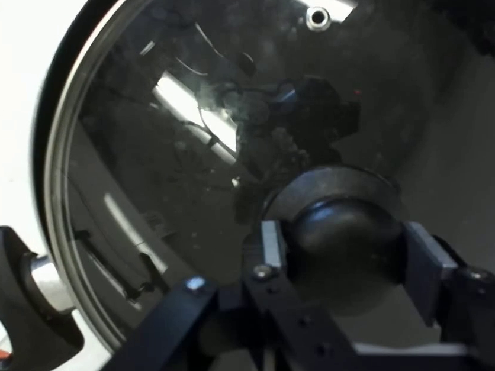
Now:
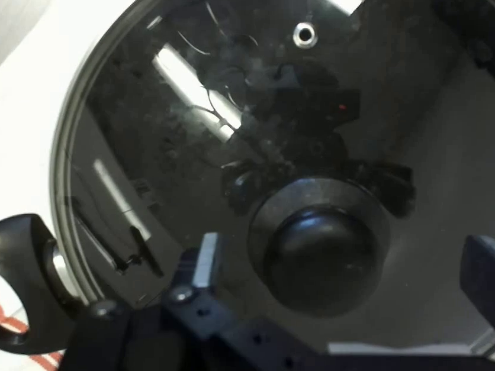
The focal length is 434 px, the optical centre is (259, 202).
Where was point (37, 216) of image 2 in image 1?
[9, 228]
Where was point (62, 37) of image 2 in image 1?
[12, 37]
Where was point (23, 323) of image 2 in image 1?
[8, 351]
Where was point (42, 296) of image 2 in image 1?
[24, 313]
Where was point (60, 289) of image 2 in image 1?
[42, 303]
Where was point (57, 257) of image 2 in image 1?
[35, 270]
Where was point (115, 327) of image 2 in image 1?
on the gripper
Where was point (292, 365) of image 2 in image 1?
on the gripper
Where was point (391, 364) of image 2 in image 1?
on the gripper
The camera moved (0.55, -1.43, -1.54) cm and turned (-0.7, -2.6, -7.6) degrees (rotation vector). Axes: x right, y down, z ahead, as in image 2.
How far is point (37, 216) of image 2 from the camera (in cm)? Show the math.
Same point in image 1: (9, 228)
Lens distortion: small
With the camera's turn undone = (9, 228) rotated by (0.7, 2.6, 7.6) degrees = (34, 191)
Disparity in y = 191 - 216 = -25 px
Pixels from centre = 191 - 202 = -11 px
Depth = (focal length * move down - pixels from centre * move ahead) / disparity = (434 * (-1.43) - (-11) * (-1.54)) / (-25) = (-620.62 - 16.94) / (-25) = -637.56 / (-25) = 25.5 cm
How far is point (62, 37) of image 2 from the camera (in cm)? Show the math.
Same point in image 1: (12, 37)
Lens distortion: small
With the camera's turn undone = (12, 37) rotated by (0.7, 2.6, 7.6) degrees = (60, 5)
Disparity in y = 5 - 37 = -32 px
Pixels from centre = 5 - 202 = -197 px
Depth = (focal length * move down - pixels from centre * move ahead) / disparity = (434 * (-1.43) - (-197) * (-1.54)) / (-32) = (-620.62 - 303.38) / (-32) = -924 / (-32) = 28.9 cm
